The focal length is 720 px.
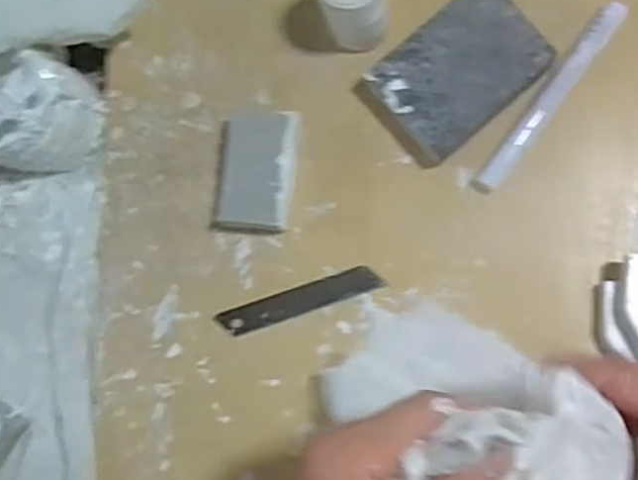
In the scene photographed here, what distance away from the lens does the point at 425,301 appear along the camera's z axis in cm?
43.5

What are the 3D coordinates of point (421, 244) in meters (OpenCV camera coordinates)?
(0.064, 0.003, 0.439)

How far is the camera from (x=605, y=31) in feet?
1.390

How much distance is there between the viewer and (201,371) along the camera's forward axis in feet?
1.481

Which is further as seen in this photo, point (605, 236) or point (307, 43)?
point (307, 43)

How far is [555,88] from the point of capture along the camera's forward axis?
0.429m

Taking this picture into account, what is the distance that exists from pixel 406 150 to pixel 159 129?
5.90 inches

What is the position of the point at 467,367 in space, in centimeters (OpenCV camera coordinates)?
(9.0, 7.7, 42.4)

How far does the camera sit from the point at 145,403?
452 mm

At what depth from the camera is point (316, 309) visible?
1.456 ft

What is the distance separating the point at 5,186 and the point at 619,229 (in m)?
0.382

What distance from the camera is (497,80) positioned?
1.372 feet

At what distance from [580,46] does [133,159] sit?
28.4cm

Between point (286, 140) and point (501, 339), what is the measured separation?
0.574 ft

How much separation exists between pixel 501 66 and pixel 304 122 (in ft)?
0.413

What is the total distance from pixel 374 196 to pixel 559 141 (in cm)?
12.2

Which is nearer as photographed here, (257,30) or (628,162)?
(628,162)

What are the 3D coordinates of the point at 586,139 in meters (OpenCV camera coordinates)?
(0.169, -0.064, 0.432)

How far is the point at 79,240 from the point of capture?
0.474m

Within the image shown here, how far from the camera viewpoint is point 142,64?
1.567 ft
